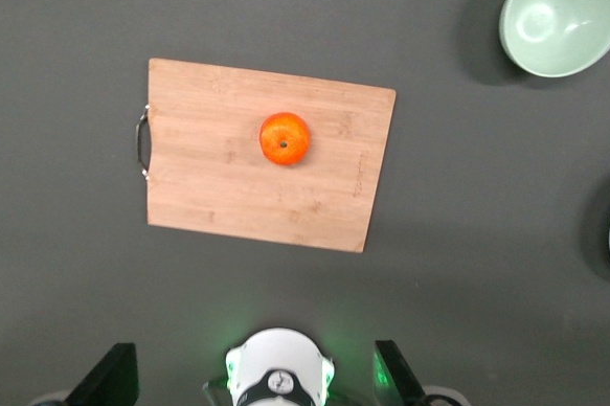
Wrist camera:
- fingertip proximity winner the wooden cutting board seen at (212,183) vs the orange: the orange
